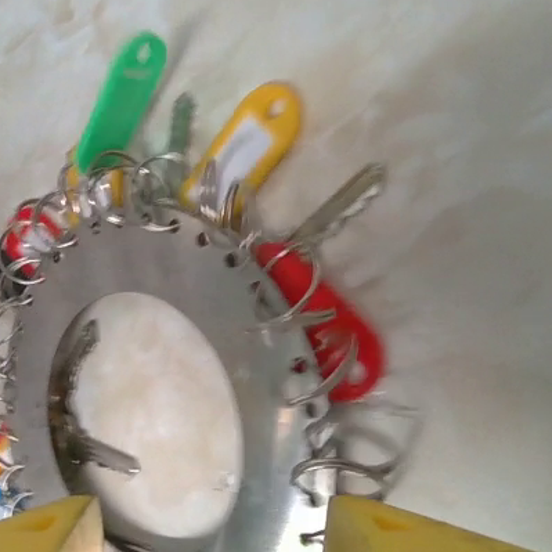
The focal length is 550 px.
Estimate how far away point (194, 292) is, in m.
0.16
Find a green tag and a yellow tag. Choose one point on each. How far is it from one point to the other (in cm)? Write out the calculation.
Green tag: at (136, 69), depth ≈ 16.8 cm
Yellow tag: at (262, 127), depth ≈ 15.1 cm
Difference in the image plane ≈ 4.5 cm
Depth difference = 16.8 - 15.1 = 1.7 cm
Straight-line distance = √(difference in the image plane² + depth difference²) = √(4.5² + 1.7²) = 4.8 cm
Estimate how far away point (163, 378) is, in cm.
18.0
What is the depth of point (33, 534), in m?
0.08
